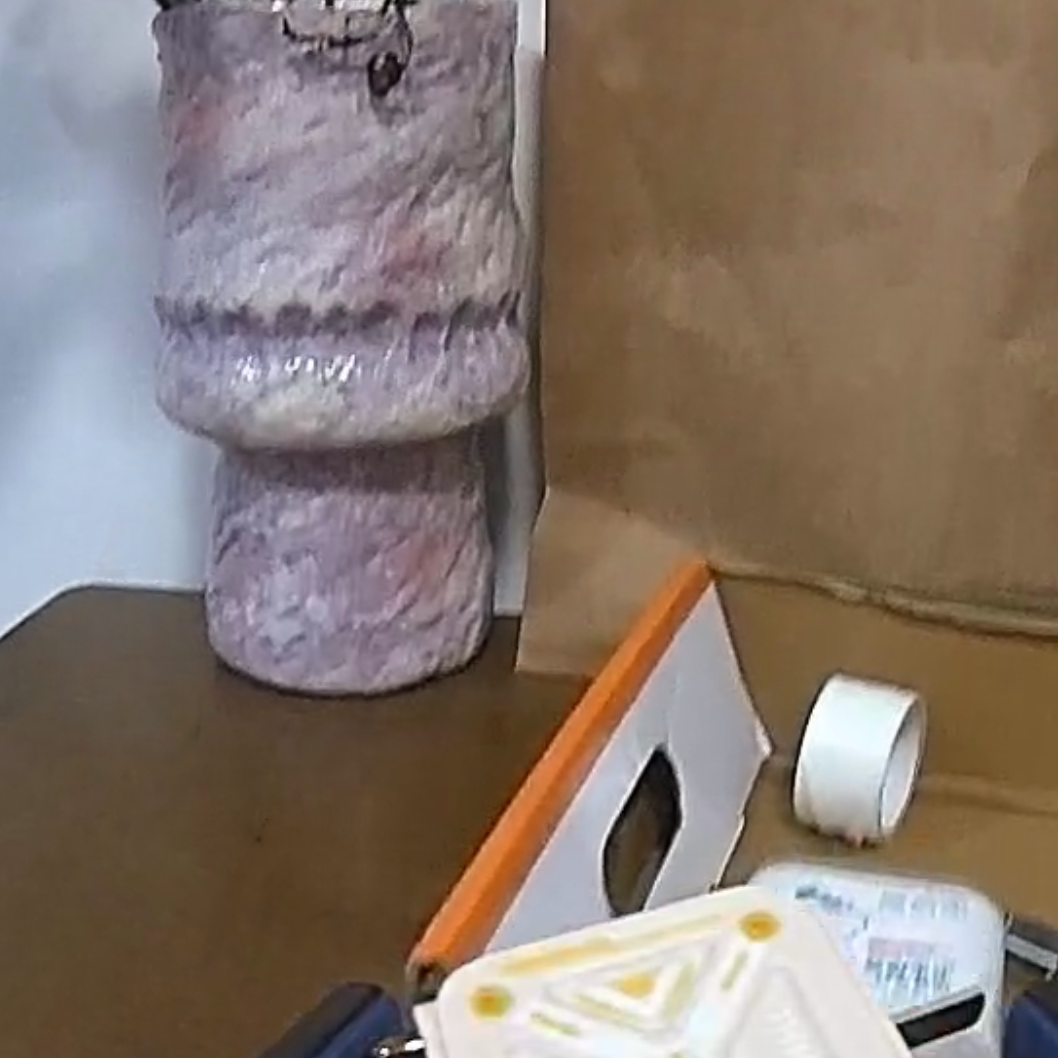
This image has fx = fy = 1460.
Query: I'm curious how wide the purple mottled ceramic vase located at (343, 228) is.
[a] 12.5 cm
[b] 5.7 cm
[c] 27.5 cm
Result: a
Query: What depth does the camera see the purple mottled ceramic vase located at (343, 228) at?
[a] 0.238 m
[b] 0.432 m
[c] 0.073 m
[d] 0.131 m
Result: b
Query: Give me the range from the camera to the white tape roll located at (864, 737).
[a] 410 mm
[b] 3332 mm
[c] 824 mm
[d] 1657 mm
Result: a
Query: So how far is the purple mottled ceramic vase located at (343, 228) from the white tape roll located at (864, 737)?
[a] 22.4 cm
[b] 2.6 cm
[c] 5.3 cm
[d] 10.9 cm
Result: a
